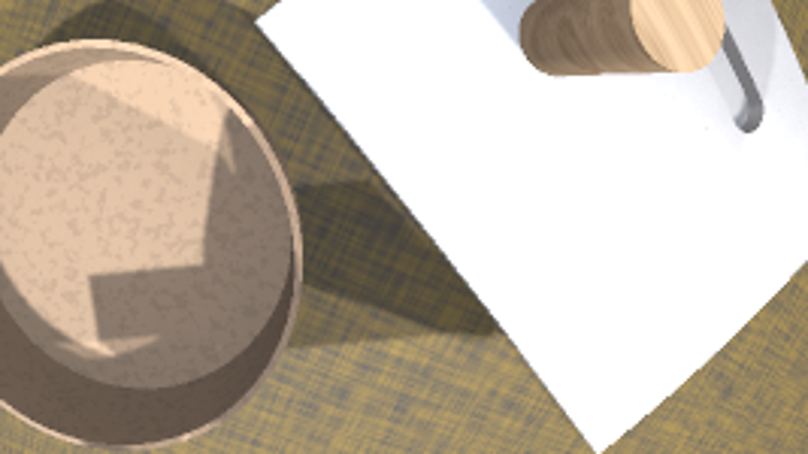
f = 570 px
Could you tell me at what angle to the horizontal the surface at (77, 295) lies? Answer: 0°
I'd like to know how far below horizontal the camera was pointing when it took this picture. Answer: 74°
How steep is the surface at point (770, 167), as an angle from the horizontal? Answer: 0°
